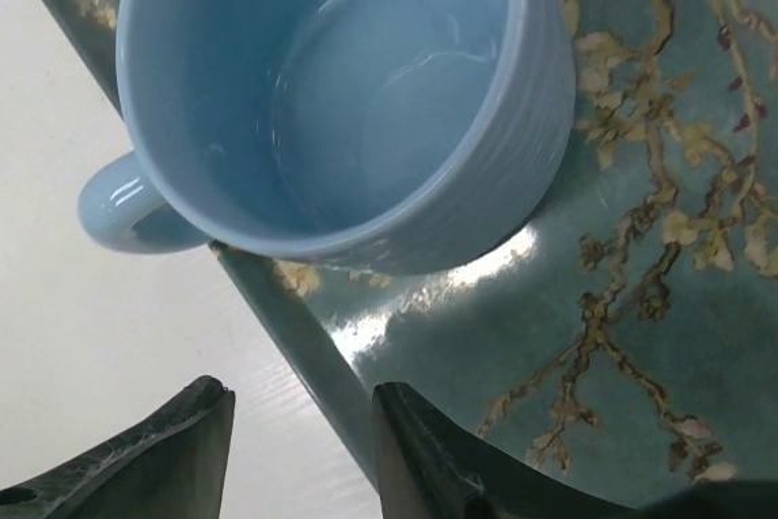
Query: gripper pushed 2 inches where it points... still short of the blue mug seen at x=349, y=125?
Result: yes
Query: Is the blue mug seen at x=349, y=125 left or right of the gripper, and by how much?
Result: 1.6 centimetres right
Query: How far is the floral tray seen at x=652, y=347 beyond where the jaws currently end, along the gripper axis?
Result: around 2.3 centimetres
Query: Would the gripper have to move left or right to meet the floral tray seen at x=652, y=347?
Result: right
